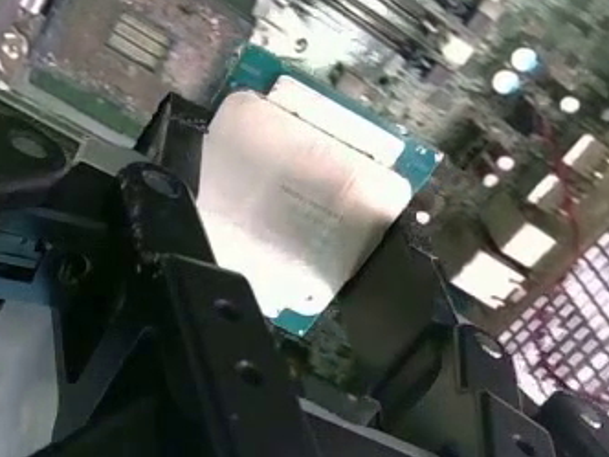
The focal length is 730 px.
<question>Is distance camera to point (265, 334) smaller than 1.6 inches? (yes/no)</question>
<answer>No</answer>
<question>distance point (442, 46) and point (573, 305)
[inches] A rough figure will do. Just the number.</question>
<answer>4</answer>
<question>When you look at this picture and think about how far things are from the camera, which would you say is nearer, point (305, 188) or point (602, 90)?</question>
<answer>point (305, 188)</answer>
